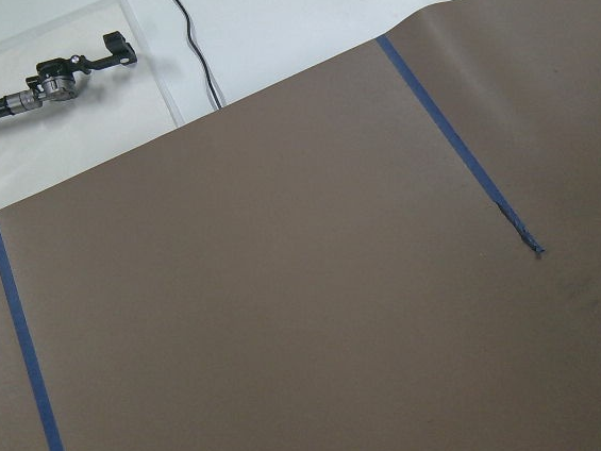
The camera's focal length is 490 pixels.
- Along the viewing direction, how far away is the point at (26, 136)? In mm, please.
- ~591mm
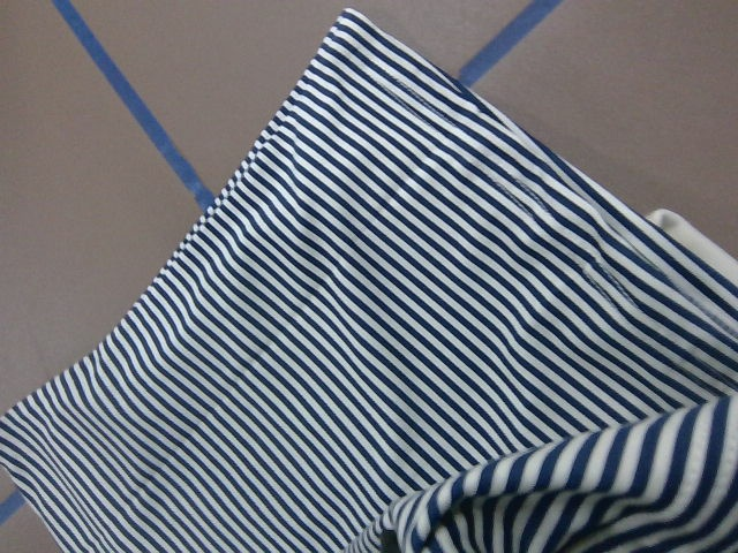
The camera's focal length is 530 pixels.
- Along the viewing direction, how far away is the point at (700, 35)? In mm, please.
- ~218mm
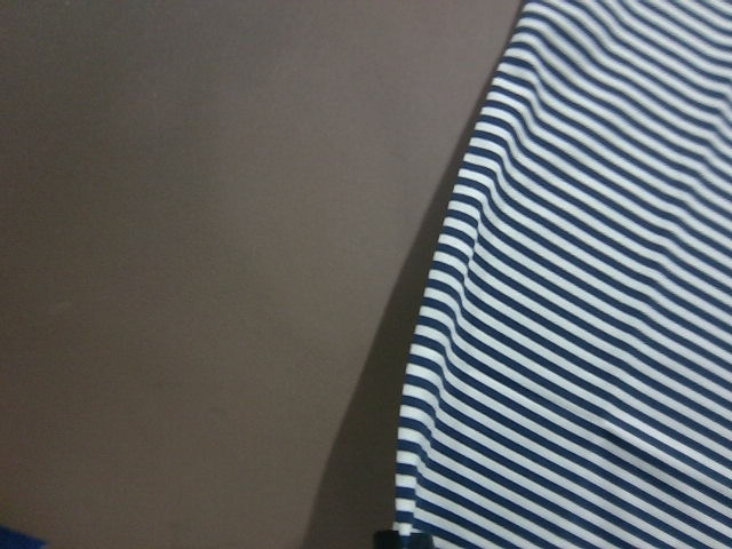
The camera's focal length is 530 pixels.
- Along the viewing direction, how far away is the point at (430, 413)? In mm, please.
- ~180mm
